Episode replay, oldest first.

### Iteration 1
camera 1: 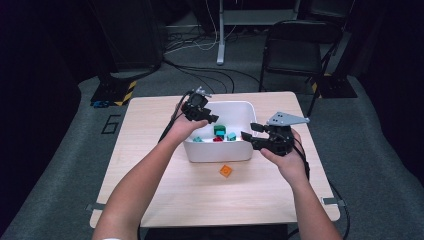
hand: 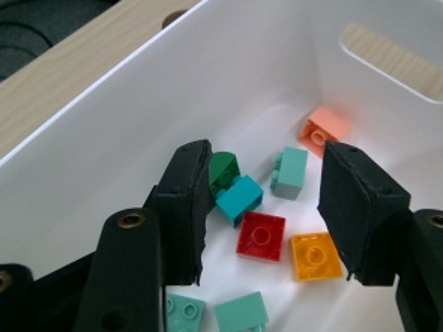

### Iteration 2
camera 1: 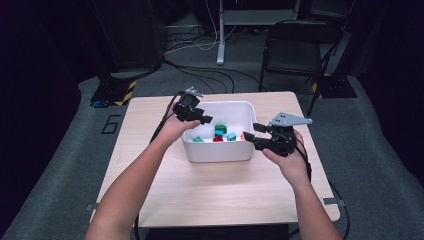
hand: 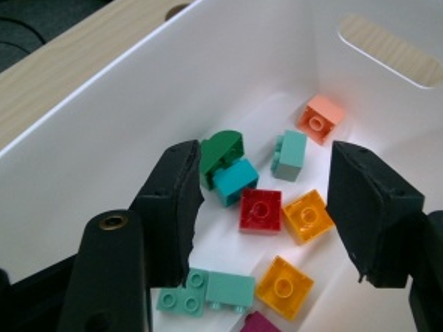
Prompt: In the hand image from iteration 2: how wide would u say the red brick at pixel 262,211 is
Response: 3.3 cm

